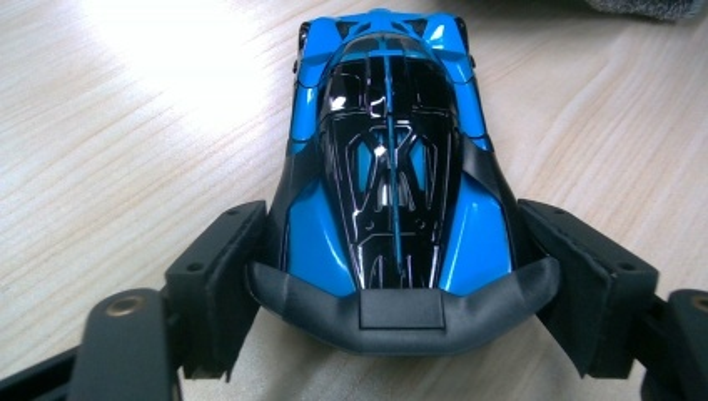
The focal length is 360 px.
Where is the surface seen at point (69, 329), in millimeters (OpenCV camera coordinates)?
(-85, 39, 107)

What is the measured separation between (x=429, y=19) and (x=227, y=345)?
135 mm

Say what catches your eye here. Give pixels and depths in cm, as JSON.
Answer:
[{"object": "car", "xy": [388, 159], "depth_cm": 9.8}]

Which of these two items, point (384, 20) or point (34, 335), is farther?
point (384, 20)

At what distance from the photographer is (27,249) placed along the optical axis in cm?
12.3

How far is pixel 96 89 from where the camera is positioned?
0.554 ft

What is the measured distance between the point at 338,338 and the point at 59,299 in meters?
0.099

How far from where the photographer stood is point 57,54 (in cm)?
18.6

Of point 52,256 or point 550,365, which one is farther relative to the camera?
point 52,256

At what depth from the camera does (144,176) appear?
13.9 cm

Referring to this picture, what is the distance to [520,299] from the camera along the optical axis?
6.6cm

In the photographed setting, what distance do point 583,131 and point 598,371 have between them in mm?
107

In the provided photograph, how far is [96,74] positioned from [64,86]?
0.015 meters

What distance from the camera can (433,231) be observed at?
89mm

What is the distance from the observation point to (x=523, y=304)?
6.6 cm

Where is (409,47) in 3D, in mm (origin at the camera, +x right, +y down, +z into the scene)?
(17, -46, 109)

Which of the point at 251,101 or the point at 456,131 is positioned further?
the point at 251,101

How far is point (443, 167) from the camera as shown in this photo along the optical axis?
0.321ft
